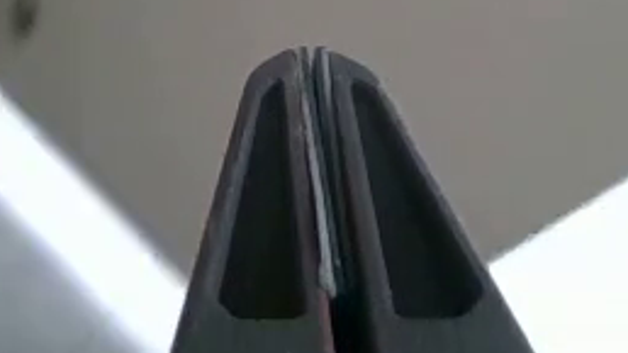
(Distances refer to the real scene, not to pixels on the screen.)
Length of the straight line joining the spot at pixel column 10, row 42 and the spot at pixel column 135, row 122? 0.118 metres
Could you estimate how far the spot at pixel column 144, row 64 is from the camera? 0.577 metres
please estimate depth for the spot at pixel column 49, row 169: 0.783 metres
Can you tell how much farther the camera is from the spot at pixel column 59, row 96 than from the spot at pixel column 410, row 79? 0.146 metres
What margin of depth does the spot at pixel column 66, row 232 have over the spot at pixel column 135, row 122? 0.140 metres
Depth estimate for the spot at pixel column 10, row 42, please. 0.614 metres
